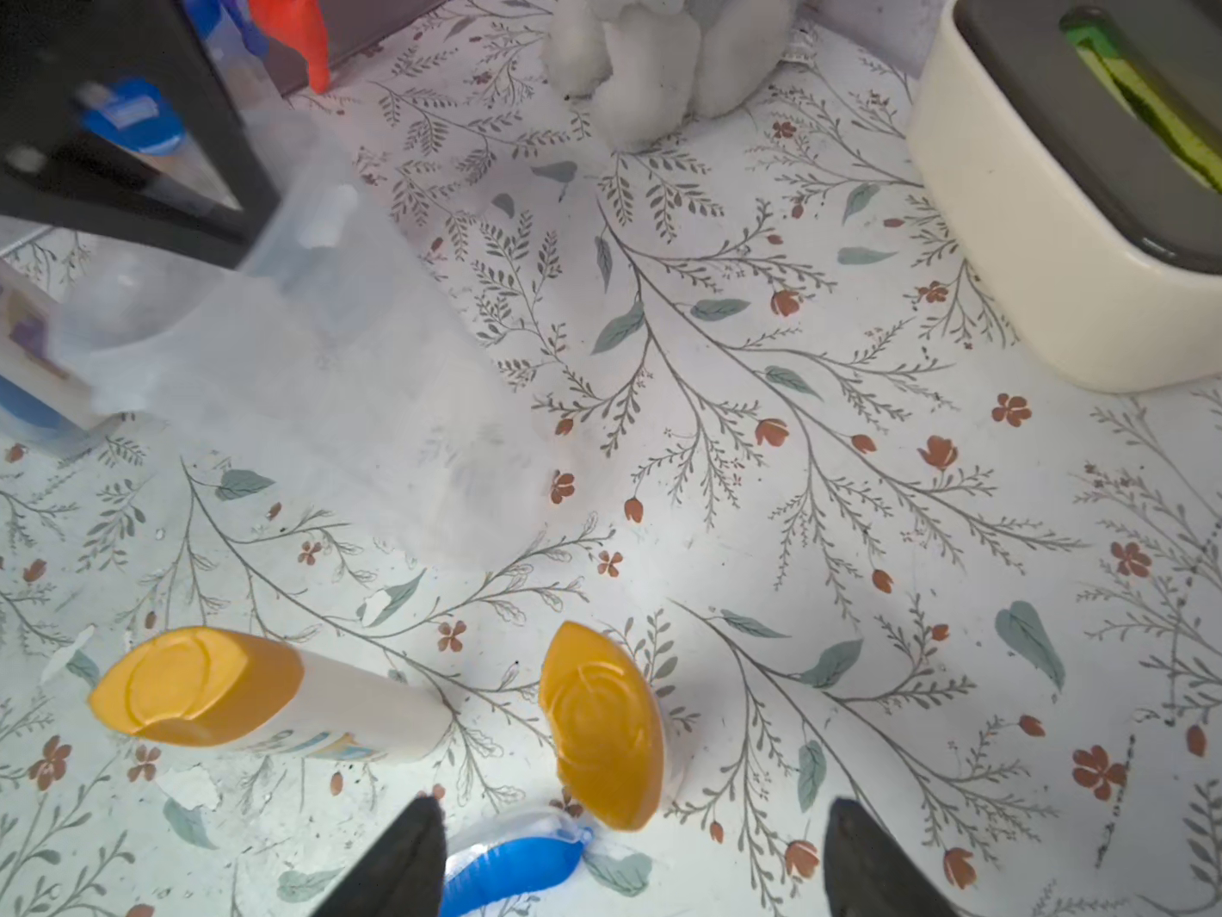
- need width of the orange cap
- 23 mm
- I need to know which of the blue toothbrush and the orange cap is farther from the camera.
- the blue toothbrush
